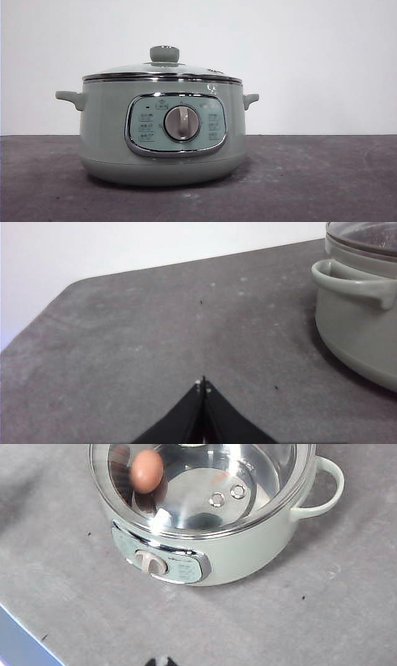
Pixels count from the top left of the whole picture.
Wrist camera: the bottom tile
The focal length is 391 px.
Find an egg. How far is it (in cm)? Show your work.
Position in the image: (147, 470)
Opposite edges: (146, 449), (146, 493)
Apparent size = 493 - 449 = 44 px
Actual size ≈ 5.2 cm
Distance = focal length × actual size / apparent size = 391 × 5.2 / 44 = 46.2 cm
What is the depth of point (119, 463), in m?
0.457
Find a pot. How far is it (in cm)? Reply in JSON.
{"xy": [224, 555], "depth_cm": 40.4}
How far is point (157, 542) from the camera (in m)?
0.396
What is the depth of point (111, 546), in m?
0.541
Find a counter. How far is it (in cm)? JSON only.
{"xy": [328, 647], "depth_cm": 45.3}
